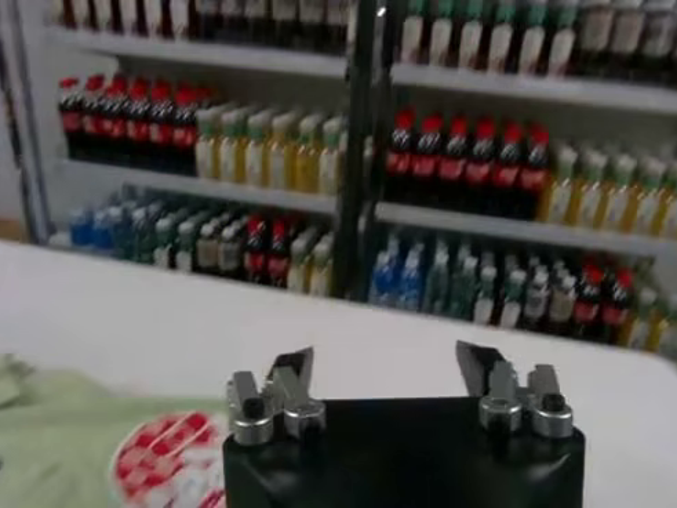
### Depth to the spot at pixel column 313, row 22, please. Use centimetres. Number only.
119.0

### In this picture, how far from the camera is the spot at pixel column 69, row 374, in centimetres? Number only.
41.9

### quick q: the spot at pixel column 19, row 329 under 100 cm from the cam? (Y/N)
Y.

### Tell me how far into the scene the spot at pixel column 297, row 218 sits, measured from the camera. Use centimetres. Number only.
148.1

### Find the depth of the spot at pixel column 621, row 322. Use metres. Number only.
1.176

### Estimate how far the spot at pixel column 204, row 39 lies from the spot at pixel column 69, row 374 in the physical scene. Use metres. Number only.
1.099

